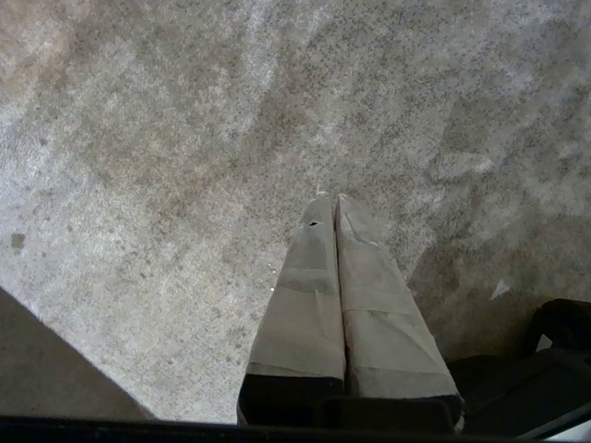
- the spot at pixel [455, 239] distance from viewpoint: 19.7 inches.
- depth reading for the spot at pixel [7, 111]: 18.9 inches.
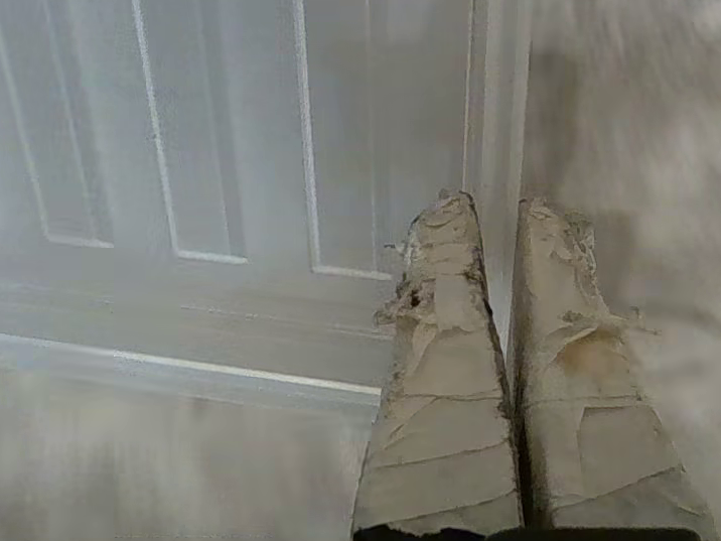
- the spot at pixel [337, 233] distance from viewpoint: 10.4 inches.
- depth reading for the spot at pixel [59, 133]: 10.5 inches.
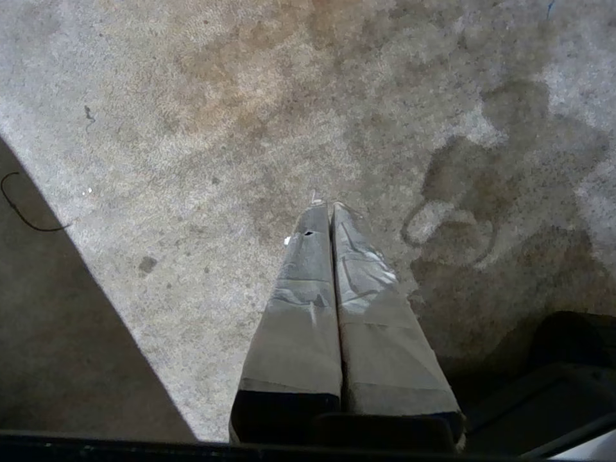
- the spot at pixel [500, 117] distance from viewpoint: 18.8 inches.
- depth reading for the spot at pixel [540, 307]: 20.6 inches.
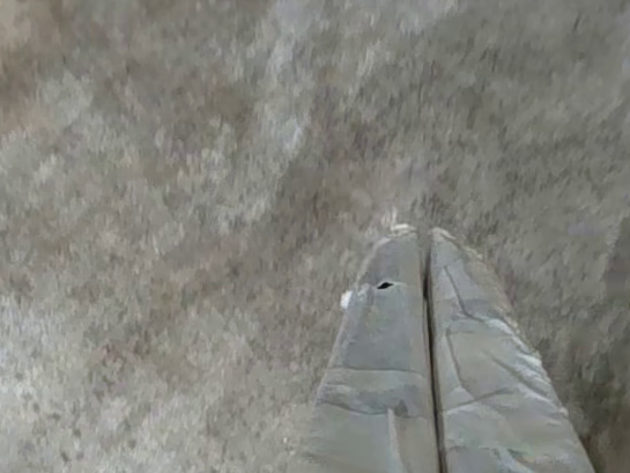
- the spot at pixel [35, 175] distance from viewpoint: 22.8 inches.
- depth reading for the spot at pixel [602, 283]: 22.0 inches.
